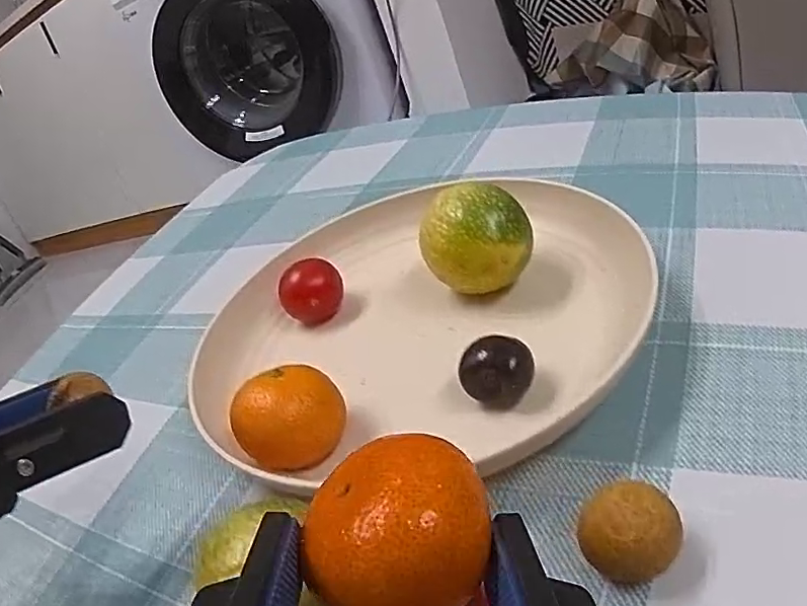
<question>A laser rangefinder at the camera fires one pulse that strikes both the tan round fruit @ (628, 525) and the red tomato @ (313, 288). Does the reflection off the tan round fruit @ (628, 525) come back earlier?
Options: yes | no</question>
<answer>yes</answer>
<question>Suppose you trimmed away the right half of the picture. Would most of the washing machine @ (251, 81) remain?
Options: no | yes</question>
<answer>yes</answer>
<question>Would moving the tan round fruit @ (628, 525) leftward in the camera view bring it horizontally closer to the small dark fruit @ (499, 365)?
Options: no | yes</question>
<answer>yes</answer>
<question>Would moving the small dark fruit @ (499, 365) leftward in the camera view bring it horizontally closer to the red tomato @ (313, 288)?
Options: no | yes</question>
<answer>yes</answer>
<question>Wedging a spacer between the tan round fruit @ (628, 525) and the red tomato @ (313, 288), should it be placed just left or right of the tan round fruit @ (628, 525) in the image?
Options: left | right</question>
<answer>left</answer>
